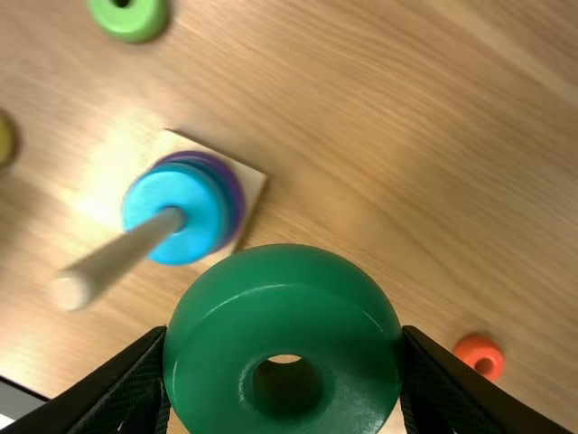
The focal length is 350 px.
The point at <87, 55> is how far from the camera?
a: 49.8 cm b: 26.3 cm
b
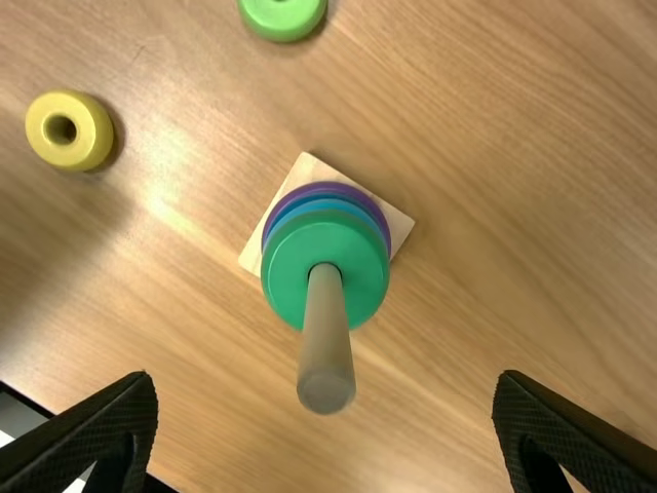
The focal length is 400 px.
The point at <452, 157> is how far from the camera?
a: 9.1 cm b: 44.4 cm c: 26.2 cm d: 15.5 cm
c
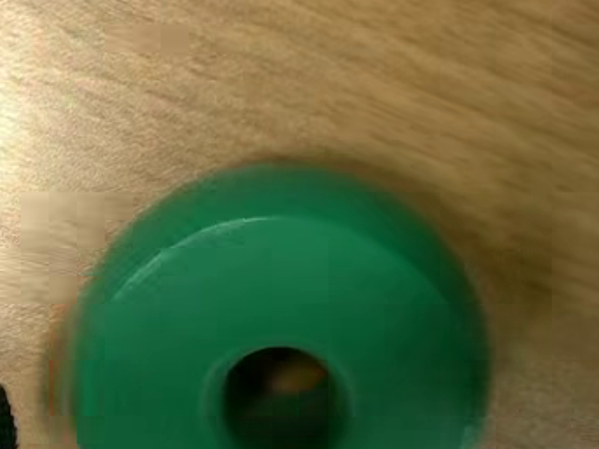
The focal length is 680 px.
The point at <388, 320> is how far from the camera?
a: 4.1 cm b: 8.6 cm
b
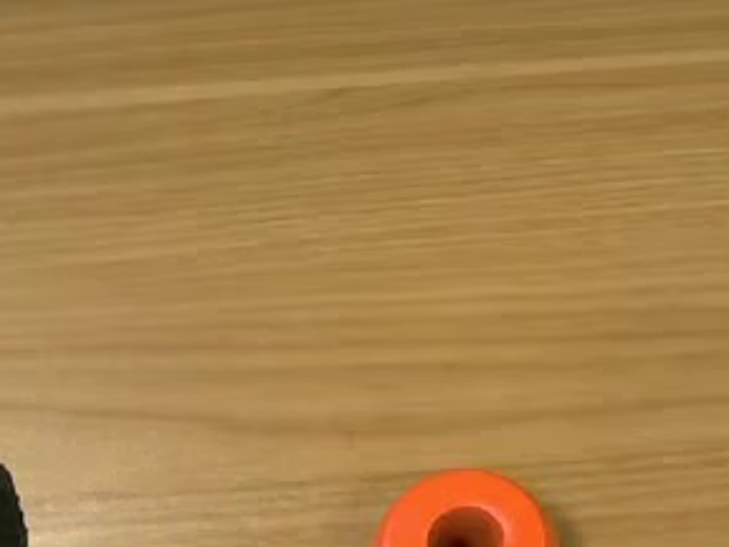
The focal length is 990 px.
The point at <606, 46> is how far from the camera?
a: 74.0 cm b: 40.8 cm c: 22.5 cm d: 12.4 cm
b
